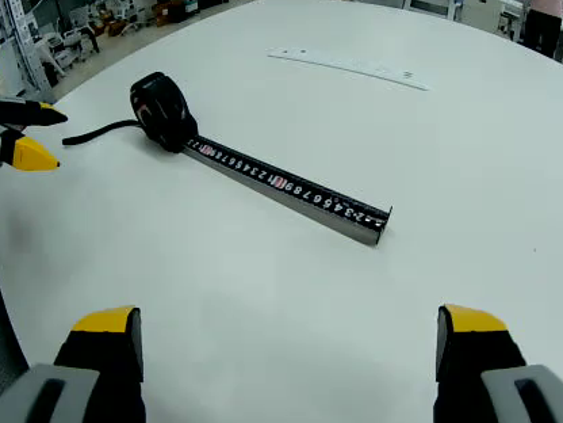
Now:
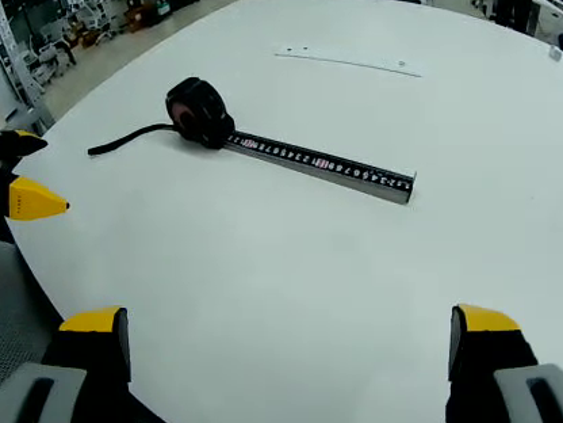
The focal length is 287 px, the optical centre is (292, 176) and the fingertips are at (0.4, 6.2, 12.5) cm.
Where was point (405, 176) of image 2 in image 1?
[377, 211]
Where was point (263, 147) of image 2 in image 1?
[220, 156]
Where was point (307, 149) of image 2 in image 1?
[265, 164]
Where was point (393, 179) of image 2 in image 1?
[361, 212]
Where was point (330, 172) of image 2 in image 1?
[287, 195]
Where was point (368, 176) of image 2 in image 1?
[331, 205]
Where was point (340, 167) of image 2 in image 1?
[299, 189]
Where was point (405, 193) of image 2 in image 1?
[375, 231]
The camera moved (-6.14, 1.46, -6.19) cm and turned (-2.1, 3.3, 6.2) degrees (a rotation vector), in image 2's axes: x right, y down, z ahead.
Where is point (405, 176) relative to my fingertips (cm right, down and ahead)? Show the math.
Same point in image 1: (377, 211)
Lens distortion: too large to triangulate
Depth by eye ≈ 28.6 cm
Right of the camera ≈ 11.9 cm
Down from the camera ≈ 0.0 cm
Offset = (right, down, depth) − fingertips = (11.9, 0.0, 28.6) − (0.4, 6.2, 12.5) = (11.5, -6.2, 16.1) cm
If I closed now, would that point be between the fingertips? no
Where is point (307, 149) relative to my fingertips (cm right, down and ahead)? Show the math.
Same point in image 1: (265, 164)
Lens distortion: small
Corrected for the turn = (265, 164) rotated by (2.1, -3.3, -6.2) degrees = (246, 157)
Shift in x = 246 − 307 = -61 px
Pixels from centre = 246 − 292 = -46 px
Depth = (focal length × move right − pixels from centre × move ahead) / shift = (287 × (-6.14) − (-46) × (-6.19)) / (-61) = (-1762.18 − 284.74) / (-61) = -2046.92 / (-61) = 33.6 cm
Right of the camera = (x − centre x) × depth / focal length = (307 − 292) × 33.6 / 287 = 1.8 cm
Down from the camera = (y − centre y) × depth / focal length = (149 − 176) × 33.6 / 287 = -3.2 cm
Offset = (right, down, depth) − fingertips = (1.8, -3.2, 33.6) − (0.4, 6.2, 12.5) = (1.4, -9.4, 21.1) cm
If I closed now, would that point be between the fingertips? no
